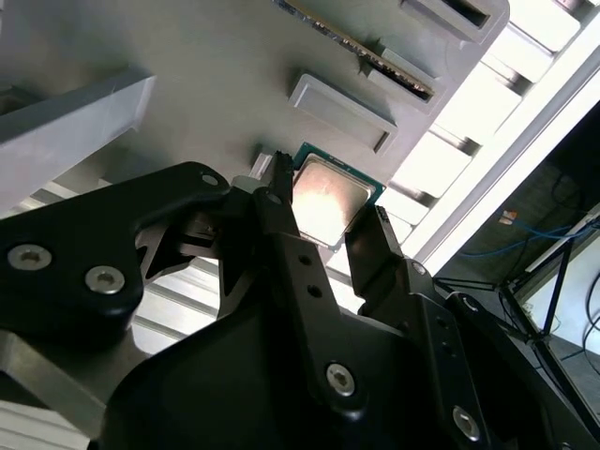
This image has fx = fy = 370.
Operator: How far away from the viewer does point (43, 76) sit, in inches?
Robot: 7.7
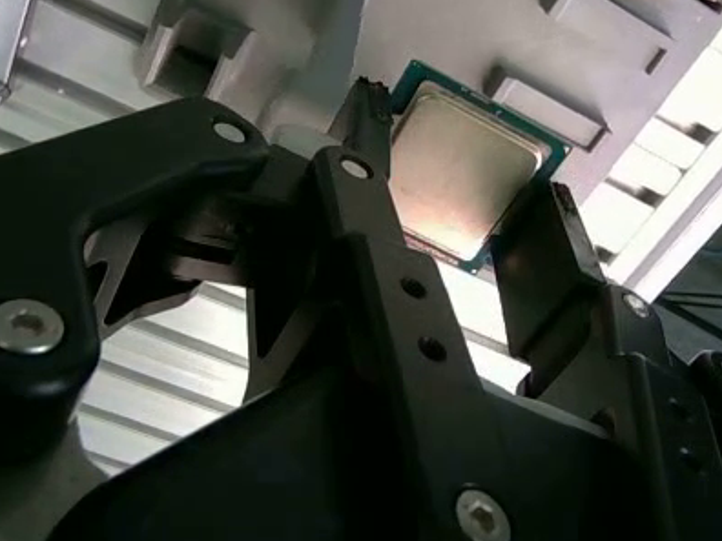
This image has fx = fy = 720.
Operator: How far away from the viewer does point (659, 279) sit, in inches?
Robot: 15.1
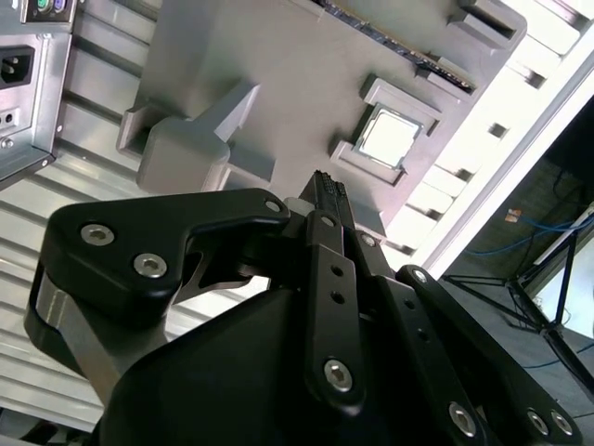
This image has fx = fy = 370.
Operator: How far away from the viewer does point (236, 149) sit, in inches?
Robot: 10.8
